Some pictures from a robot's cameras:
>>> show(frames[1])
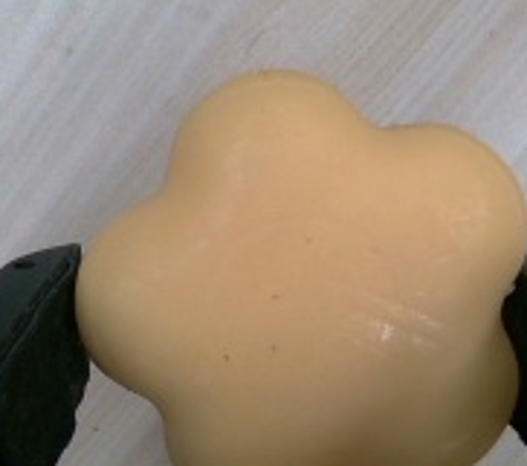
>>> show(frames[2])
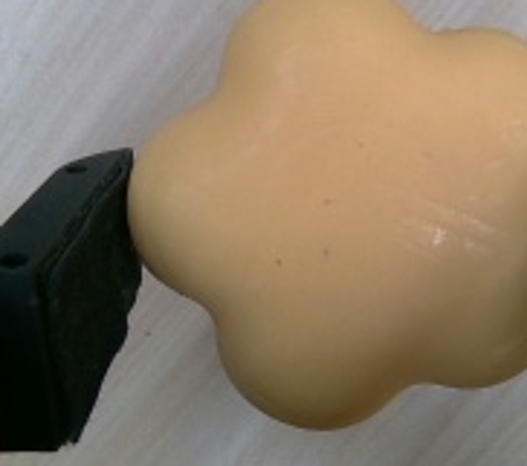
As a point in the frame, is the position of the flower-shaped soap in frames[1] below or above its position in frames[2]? below
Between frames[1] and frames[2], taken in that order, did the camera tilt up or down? down
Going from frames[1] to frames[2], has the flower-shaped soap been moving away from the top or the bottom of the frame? the bottom
